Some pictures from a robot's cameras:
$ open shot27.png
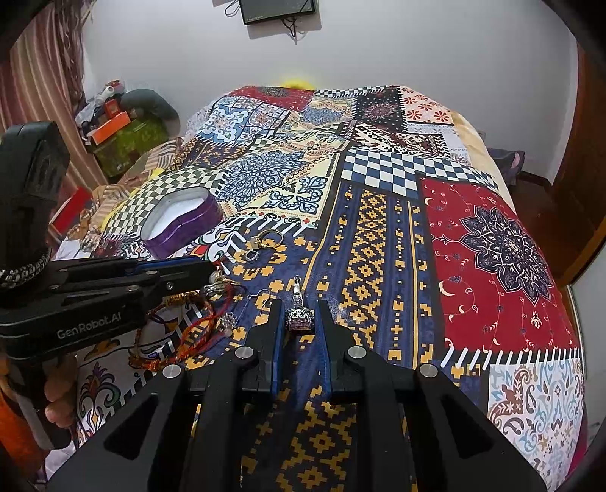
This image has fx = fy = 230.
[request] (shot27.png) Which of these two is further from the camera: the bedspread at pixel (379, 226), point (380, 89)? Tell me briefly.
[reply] That would be point (380, 89).
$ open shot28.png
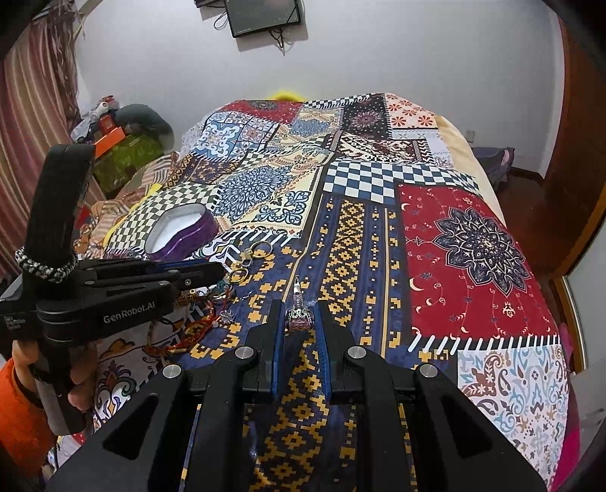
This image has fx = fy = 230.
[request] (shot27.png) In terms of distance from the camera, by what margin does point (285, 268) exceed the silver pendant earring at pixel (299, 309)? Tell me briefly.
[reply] Roughly 30 mm farther from the camera.
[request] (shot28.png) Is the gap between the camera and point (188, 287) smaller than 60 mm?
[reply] no
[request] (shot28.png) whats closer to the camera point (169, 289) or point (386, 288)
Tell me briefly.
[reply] point (169, 289)
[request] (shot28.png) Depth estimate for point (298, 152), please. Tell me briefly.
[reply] Close to 383 mm.
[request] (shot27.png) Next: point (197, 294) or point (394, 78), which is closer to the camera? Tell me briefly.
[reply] Point (197, 294), it seems.
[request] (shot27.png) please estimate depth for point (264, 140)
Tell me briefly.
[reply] Its depth is about 487 mm.
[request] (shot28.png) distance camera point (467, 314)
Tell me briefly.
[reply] 129 mm, roughly.
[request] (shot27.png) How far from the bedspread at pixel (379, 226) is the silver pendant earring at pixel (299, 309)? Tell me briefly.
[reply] I get 104 mm.
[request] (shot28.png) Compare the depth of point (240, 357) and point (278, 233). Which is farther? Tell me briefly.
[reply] point (278, 233)
